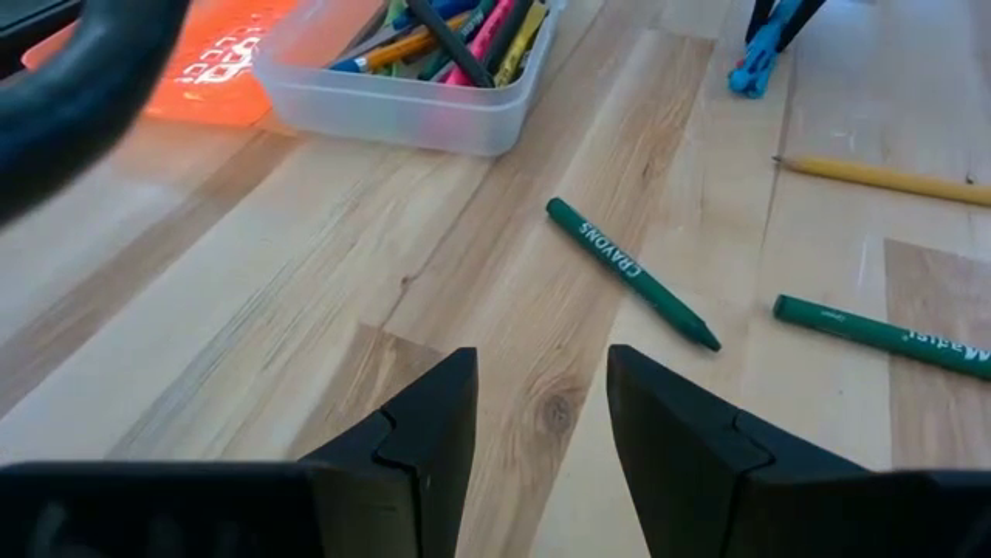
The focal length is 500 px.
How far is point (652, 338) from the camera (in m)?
0.174
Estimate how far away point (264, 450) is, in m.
0.154
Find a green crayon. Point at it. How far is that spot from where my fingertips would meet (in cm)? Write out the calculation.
Where the fingertips would meet: pixel (545, 372), depth ≈ 11.0 cm
Green crayon: pixel (582, 231), depth ≈ 20.1 cm
Ahead = object depth - fingertip depth = 20.1 - 11.0 = 9.1 cm
Right of the fingertips ≈ 2.3 cm
Down from the fingertips ≈ -4.0 cm
Total distance = sqrt(ahead^2 + right^2 + down^2) = sqrt(9.1^2 + 2.3^2 + (-4.0)^2) = 10.2 cm
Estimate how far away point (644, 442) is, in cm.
8.4
